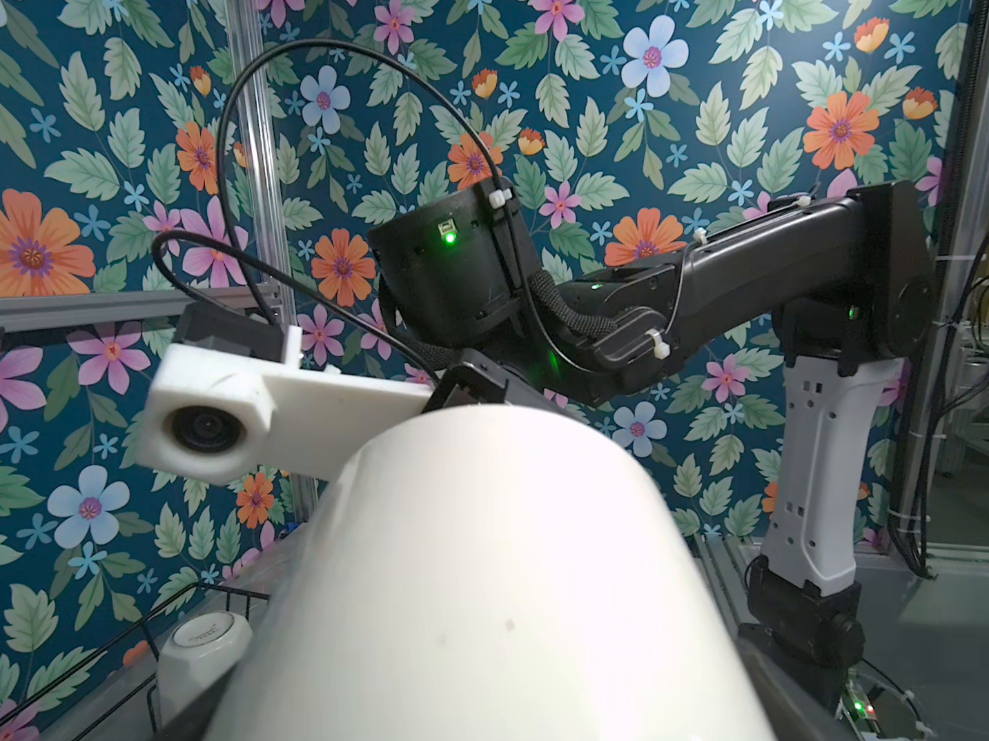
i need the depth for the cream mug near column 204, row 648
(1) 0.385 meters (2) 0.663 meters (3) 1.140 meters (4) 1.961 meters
1

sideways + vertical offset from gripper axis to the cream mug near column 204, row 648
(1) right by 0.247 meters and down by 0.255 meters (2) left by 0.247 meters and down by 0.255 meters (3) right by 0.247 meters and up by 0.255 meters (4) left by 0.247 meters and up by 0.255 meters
2

